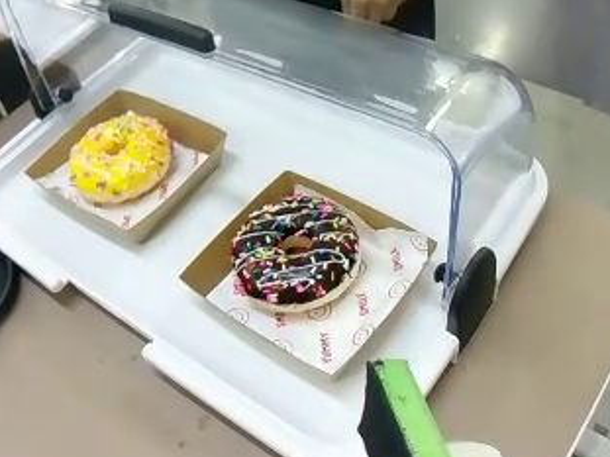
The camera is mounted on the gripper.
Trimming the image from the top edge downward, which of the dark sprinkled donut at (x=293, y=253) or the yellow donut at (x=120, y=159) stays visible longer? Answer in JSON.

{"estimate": "the dark sprinkled donut"}

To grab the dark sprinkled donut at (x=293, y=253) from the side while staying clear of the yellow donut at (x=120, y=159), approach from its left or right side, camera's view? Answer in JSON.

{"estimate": "right"}

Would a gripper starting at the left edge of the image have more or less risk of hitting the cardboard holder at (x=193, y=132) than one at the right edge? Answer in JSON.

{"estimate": "more"}

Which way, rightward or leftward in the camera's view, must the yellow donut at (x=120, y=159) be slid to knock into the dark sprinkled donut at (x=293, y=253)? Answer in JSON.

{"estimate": "rightward"}

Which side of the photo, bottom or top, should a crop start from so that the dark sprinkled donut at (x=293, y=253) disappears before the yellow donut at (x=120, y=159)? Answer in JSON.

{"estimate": "bottom"}

